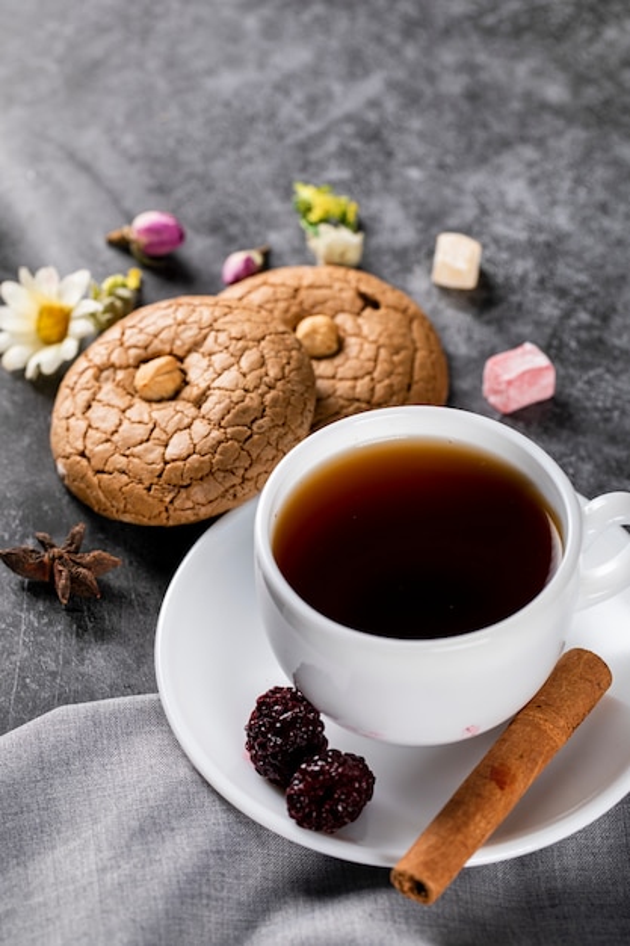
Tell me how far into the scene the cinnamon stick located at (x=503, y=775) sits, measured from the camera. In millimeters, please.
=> ~429mm.
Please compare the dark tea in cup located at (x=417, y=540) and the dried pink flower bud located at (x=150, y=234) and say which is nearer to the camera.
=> The dark tea in cup.
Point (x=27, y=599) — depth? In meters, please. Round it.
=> ~0.53m.
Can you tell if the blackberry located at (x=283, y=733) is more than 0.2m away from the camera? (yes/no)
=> Yes.
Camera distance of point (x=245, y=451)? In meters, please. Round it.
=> ~0.52m.
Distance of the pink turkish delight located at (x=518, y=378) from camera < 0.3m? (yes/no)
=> No.
